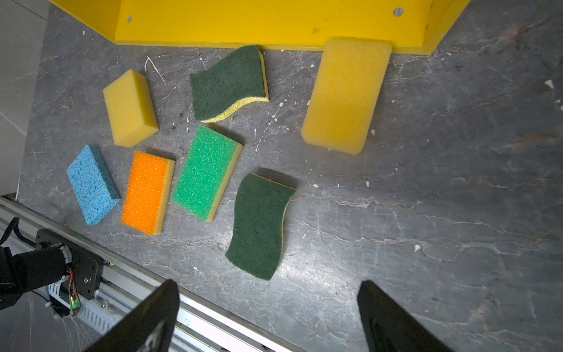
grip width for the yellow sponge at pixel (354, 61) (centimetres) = 7
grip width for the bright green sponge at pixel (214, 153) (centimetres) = 7
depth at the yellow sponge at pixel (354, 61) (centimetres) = 22
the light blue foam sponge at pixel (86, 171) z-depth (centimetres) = 37
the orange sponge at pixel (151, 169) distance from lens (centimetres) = 31
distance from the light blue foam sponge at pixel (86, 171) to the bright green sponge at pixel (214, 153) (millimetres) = 281
